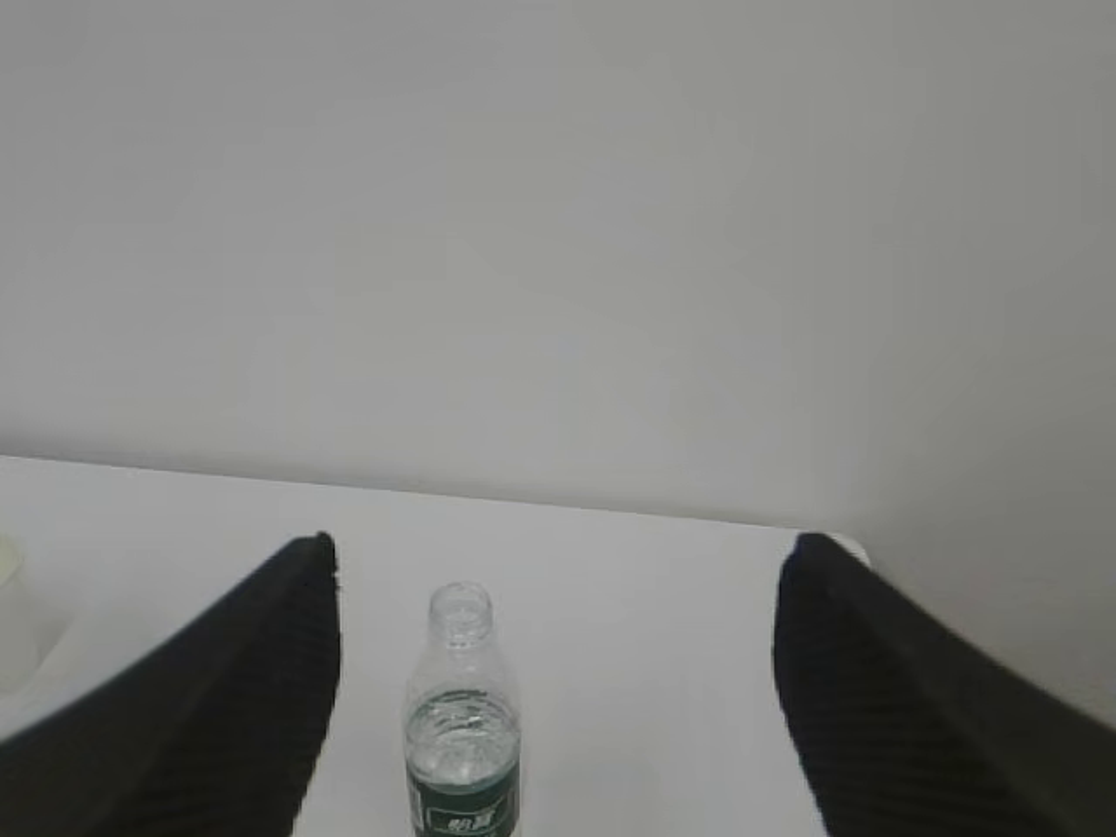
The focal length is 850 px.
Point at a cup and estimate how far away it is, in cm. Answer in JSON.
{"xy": [18, 619], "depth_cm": 50.8}
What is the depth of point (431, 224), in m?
0.593
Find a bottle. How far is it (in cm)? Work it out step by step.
Pixel: (462, 726)
Opposite edges: (405, 709), (517, 709)
Size in the image = 517 - 405 = 112 px
Real size ≈ 5.0 cm
Depth = focal length × real size / size in the image = 850 × 5.0 / 112 = 37.9 cm
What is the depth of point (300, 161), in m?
0.575
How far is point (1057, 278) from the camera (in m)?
0.573
